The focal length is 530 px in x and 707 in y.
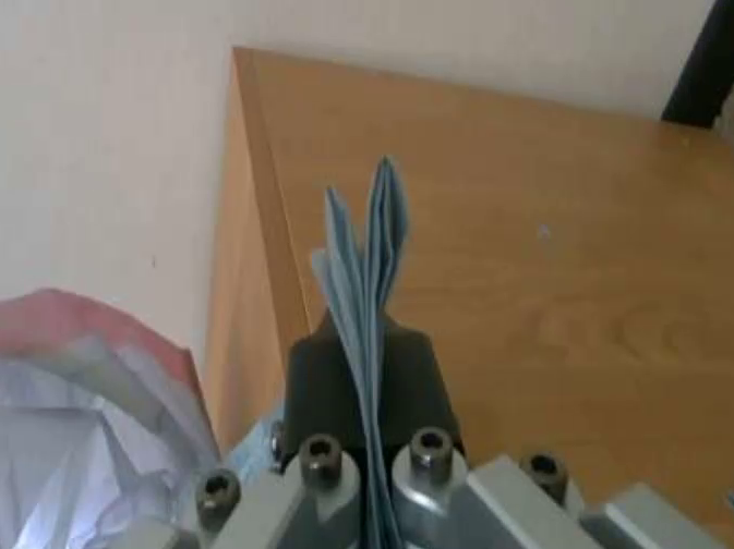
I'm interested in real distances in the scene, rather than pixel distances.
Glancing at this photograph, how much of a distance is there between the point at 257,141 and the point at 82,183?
0.622 ft

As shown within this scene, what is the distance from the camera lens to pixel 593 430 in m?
0.220

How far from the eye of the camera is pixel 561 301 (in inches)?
10.84

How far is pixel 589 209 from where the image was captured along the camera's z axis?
1.176ft

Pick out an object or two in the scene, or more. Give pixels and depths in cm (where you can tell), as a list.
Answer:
- wooden table (553,235): 32.0 cm
- garbage bag (7,465)

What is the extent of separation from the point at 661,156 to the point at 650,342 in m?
0.236

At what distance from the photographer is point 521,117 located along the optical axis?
44.4cm

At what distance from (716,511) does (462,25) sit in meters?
0.341

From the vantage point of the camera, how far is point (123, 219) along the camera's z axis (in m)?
0.433

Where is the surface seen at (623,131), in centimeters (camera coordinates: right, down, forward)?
(22.0, -9.4, 48.2)

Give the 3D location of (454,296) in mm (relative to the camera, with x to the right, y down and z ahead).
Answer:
(40, 8, 253)

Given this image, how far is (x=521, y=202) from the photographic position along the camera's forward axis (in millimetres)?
340

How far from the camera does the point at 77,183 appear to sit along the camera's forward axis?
406 millimetres

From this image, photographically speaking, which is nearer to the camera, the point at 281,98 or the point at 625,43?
the point at 281,98

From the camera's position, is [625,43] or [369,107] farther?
[625,43]

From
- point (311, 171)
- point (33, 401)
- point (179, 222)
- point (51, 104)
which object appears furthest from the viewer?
point (179, 222)

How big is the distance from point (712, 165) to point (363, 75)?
0.305 meters

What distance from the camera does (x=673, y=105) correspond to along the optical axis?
0.543 metres
